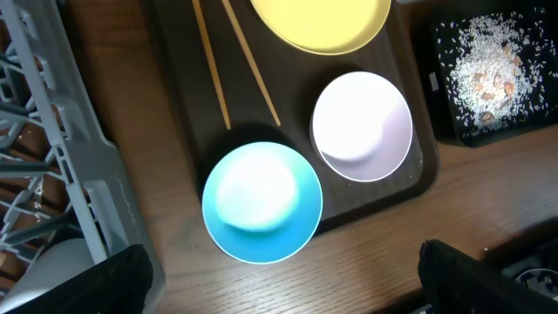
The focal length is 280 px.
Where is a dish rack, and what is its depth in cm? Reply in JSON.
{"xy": [45, 101], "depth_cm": 19.1}
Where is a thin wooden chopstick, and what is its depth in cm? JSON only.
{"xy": [248, 56], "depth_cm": 32.7}
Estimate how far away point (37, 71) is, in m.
0.192
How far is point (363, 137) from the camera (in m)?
0.353
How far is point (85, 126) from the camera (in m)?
0.236
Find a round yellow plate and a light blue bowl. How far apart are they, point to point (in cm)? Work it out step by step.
Round yellow plate: pixel (326, 26), depth ≈ 34.8 cm
Light blue bowl: pixel (264, 175), depth ≈ 32.3 cm
Offset in the image plane ≈ 19.7 cm
Depth offset = 34.8 − 32.3 = 2.5 cm
Distance = √(offset in the image plane² + depth offset²) = √(19.7² + 2.5²) = 19.9 cm
